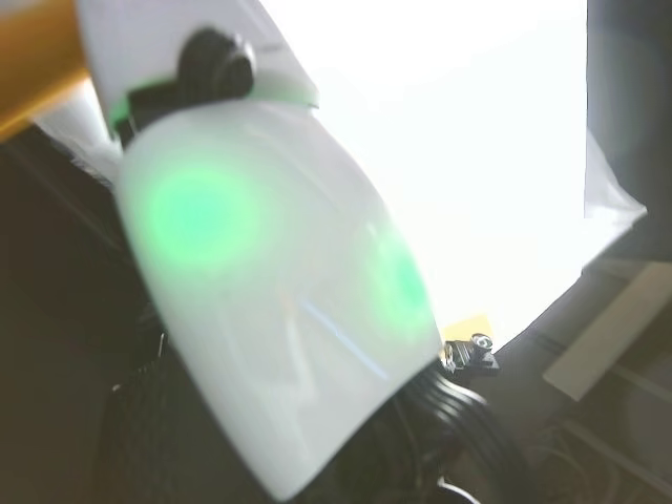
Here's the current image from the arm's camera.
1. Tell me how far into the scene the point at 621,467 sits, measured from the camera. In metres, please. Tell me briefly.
1.77 m from the camera.
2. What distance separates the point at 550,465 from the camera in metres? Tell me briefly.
1.88 m or so.
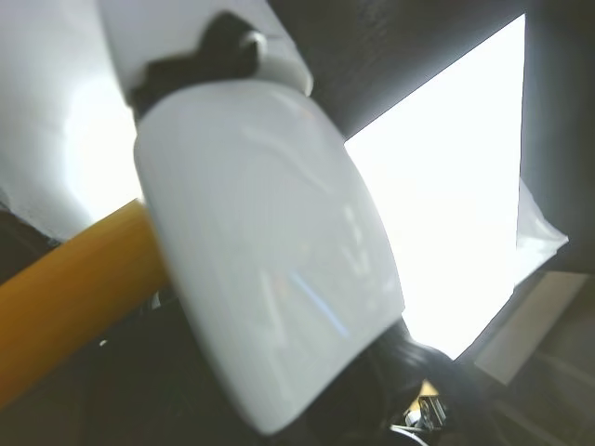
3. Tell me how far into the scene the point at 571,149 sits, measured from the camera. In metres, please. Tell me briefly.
0.51 m from the camera.
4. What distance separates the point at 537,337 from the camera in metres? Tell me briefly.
1.84 m or so.
